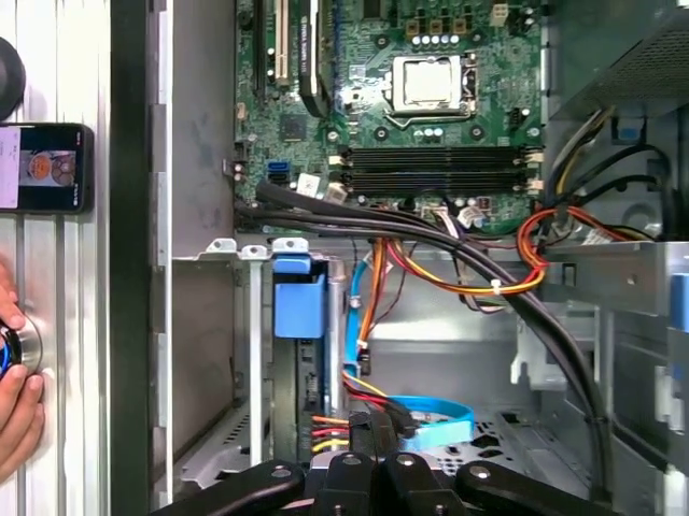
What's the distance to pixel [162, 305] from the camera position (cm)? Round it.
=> 20 cm
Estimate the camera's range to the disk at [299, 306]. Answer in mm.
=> 204 mm
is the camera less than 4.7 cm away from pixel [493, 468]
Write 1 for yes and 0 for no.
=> 0
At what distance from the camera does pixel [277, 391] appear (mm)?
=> 208 mm
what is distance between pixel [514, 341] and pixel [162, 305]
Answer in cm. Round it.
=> 27 cm
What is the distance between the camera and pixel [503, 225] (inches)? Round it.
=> 13 in
